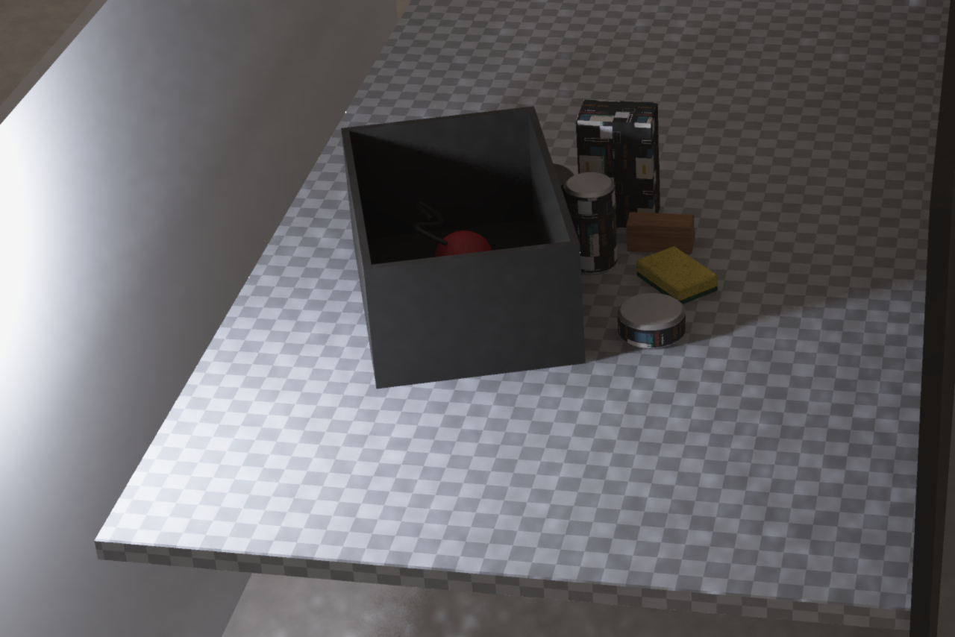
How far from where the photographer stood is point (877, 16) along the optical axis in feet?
11.717

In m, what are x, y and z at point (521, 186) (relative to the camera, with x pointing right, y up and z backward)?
(0.060, 0.180, -3.046)

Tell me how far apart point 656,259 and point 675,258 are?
25mm

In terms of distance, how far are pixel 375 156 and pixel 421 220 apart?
4.65 inches

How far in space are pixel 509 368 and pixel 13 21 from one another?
120.96 inches

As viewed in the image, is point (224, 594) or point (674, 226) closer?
point (674, 226)

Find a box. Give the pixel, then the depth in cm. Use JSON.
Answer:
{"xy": [622, 151], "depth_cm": 298.2}

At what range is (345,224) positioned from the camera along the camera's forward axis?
310.2 centimetres

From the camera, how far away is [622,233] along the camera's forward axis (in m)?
3.031

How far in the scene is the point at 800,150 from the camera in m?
3.202

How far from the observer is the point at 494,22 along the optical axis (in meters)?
3.648

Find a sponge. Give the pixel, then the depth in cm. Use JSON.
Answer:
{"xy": [677, 275], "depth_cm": 288.1}

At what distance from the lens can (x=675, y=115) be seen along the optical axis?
10.897 feet

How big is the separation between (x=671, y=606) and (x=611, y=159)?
795mm

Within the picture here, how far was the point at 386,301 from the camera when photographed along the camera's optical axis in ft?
8.800

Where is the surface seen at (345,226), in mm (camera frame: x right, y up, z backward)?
(-182, 128, -3099)

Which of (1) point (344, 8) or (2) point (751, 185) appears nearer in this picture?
(2) point (751, 185)

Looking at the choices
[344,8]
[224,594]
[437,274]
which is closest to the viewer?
[437,274]

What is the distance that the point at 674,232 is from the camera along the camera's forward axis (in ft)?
9.708
